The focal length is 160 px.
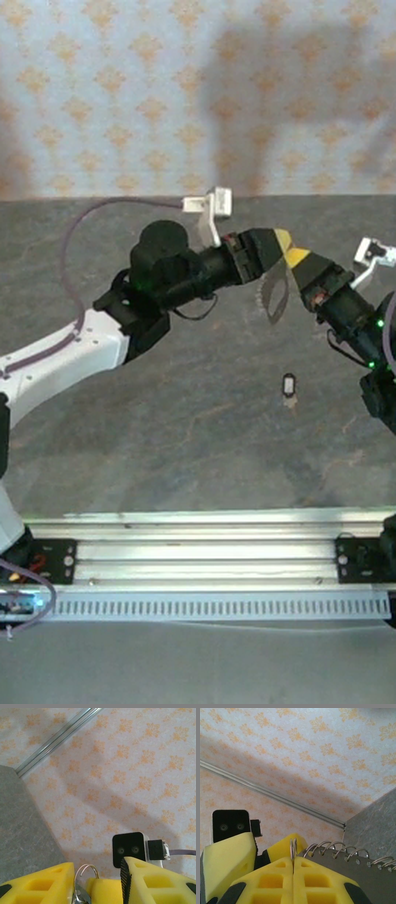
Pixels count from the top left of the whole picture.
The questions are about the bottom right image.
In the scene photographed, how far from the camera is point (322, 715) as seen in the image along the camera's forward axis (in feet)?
1.512

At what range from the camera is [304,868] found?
7.6 centimetres

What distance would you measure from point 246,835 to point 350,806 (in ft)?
2.438

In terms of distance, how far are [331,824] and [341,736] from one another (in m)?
0.561

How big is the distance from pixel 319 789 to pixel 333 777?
0.365 feet

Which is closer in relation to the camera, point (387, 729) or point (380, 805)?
point (387, 729)

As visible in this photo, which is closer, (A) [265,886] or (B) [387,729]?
(A) [265,886]

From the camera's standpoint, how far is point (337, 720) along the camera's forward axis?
0.457 meters

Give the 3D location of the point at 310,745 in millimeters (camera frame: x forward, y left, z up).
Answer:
(561, -44, 215)

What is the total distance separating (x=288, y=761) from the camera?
670 millimetres

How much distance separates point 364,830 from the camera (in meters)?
0.664

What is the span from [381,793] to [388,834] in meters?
0.191

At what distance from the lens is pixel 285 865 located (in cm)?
8.0

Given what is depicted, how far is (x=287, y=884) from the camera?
0.063 metres

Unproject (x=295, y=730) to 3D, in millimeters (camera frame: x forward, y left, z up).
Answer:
(531, 8, 254)

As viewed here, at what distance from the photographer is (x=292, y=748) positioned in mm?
603

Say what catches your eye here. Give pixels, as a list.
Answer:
- keyring [293,846]

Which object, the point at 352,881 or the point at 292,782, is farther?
the point at 292,782
